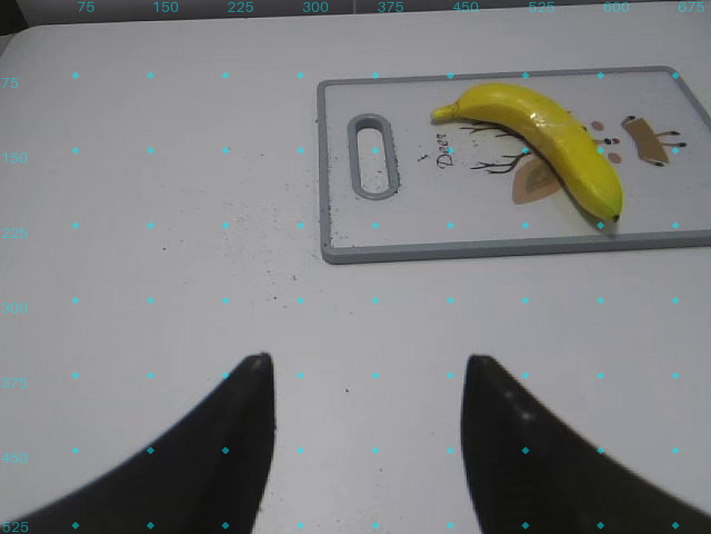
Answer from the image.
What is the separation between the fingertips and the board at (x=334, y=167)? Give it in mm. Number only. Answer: 373
